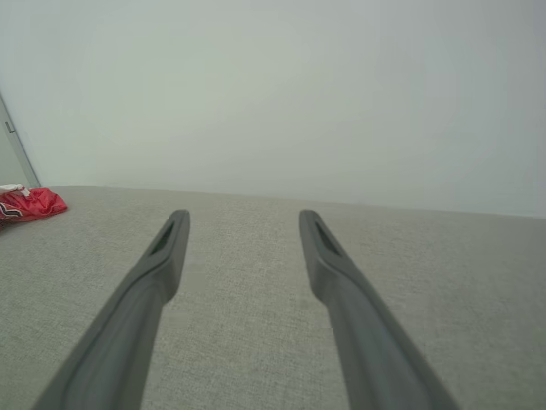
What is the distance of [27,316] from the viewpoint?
23.9 centimetres

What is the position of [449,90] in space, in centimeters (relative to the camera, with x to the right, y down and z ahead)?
(31.0, -20.2, 51.5)

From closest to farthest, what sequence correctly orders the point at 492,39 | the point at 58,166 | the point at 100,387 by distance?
1. the point at 100,387
2. the point at 492,39
3. the point at 58,166

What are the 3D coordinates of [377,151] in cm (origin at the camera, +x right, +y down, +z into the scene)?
(20.9, -10.9, 58.5)

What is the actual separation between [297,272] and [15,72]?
955 mm

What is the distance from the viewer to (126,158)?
0.725 meters

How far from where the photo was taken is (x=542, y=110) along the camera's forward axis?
50.0cm

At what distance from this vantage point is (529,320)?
243 millimetres

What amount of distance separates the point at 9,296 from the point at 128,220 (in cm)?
16.8

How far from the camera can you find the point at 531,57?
1.542 feet

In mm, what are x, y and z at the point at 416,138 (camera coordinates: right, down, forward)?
(274, -128, 560)

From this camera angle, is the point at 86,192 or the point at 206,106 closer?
the point at 86,192

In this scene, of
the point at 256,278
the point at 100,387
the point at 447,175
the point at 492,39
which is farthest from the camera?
the point at 447,175

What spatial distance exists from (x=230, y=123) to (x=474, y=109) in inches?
18.25

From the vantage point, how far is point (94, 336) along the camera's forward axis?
0.057 meters

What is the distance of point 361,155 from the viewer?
23.42 inches

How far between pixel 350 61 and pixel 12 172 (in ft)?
3.354

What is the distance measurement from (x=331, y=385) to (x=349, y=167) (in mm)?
480

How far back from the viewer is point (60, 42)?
0.612 meters

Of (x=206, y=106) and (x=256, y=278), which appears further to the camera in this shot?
(x=206, y=106)

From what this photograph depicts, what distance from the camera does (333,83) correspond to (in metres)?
0.545

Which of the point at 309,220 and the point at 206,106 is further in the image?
the point at 206,106

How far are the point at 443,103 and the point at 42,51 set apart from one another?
36.77 inches
